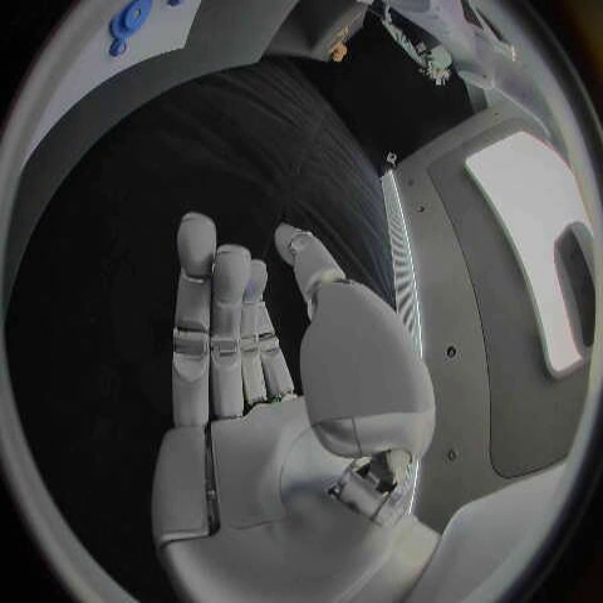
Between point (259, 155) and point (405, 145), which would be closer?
point (259, 155)

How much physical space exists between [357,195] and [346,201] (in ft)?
1.069

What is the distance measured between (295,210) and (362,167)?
1651 millimetres

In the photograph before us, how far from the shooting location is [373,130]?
6.616 feet

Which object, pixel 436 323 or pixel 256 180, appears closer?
pixel 256 180

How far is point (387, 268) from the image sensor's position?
5.429ft

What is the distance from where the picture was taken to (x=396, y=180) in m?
2.225

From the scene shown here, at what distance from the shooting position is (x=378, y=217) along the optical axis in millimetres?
1824

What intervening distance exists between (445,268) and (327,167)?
4.504 ft

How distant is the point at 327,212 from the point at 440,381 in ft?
4.753

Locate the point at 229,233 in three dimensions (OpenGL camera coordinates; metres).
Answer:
(-0.275, 0.224, -0.641)

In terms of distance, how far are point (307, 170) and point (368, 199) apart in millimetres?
1051

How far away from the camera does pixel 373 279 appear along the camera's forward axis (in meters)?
1.367

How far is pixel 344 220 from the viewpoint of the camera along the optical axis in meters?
1.253

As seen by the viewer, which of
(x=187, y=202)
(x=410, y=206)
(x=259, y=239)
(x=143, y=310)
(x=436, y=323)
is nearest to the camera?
(x=143, y=310)

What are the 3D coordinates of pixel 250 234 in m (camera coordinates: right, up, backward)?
(-0.201, 0.236, -0.707)

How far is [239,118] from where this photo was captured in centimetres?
73.2

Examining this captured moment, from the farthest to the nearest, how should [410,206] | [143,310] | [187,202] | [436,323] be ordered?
[410,206] → [436,323] → [187,202] → [143,310]

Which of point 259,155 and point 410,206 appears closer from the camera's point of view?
point 259,155

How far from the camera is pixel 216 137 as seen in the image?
0.634 metres

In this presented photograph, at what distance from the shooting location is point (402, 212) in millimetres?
1969

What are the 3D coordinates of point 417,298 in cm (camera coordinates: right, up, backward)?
(125.8, 2.6, -150.5)

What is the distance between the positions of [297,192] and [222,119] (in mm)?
554
